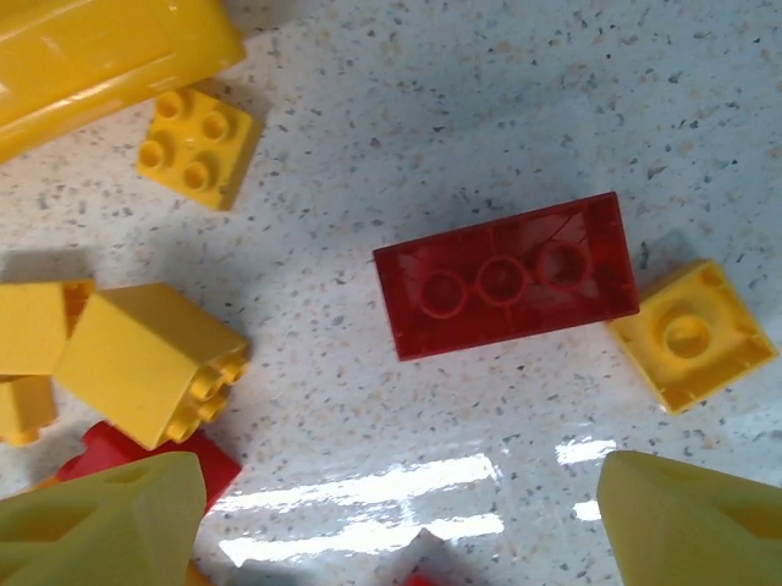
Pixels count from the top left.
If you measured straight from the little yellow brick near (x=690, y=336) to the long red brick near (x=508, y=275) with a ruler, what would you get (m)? 0.055 m
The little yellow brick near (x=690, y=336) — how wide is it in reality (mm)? 31 mm
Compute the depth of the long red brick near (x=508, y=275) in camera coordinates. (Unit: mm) 130 mm
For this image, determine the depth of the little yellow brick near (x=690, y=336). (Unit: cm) 13.3 cm
